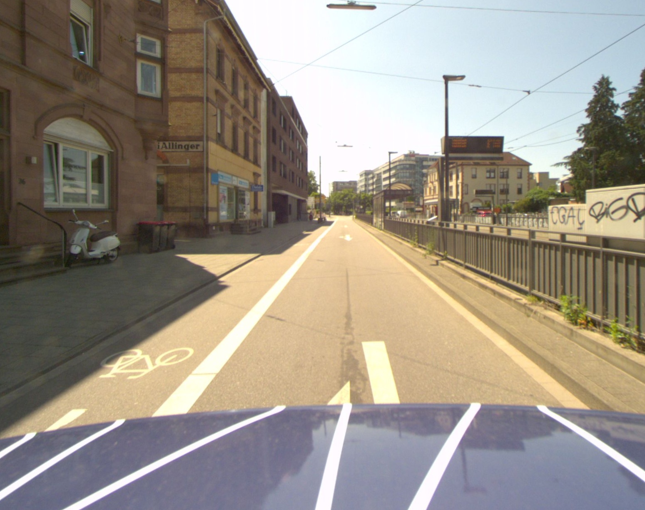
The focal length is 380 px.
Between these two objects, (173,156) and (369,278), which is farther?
(173,156)

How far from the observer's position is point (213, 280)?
30.8 feet

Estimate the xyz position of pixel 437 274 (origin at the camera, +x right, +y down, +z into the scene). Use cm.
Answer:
(269, 43, 869)

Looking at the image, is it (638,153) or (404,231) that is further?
(638,153)

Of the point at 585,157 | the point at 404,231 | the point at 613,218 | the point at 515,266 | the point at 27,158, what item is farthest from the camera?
the point at 585,157

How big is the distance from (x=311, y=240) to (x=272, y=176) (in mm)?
17439

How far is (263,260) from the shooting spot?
1339 centimetres

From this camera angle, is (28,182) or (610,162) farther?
(610,162)

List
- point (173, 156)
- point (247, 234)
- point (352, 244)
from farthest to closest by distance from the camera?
1. point (247, 234)
2. point (173, 156)
3. point (352, 244)

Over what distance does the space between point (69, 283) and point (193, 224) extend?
12.5 m

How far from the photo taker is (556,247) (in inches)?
167

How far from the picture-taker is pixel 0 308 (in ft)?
21.6

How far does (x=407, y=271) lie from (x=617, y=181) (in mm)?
39188

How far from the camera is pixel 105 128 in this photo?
1141 centimetres

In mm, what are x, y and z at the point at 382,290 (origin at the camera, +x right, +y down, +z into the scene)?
(1271, 701, 7839)

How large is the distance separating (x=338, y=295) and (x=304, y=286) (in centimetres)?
133

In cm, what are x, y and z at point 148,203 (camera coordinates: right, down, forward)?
(-631, -193, 1420)

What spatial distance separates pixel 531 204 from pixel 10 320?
7101 centimetres

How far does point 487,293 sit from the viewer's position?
20.3 feet

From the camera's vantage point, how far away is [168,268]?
10.8 m

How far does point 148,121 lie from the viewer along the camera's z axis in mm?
13182

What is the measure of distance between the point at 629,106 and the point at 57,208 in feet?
165

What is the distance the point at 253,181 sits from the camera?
3007 centimetres
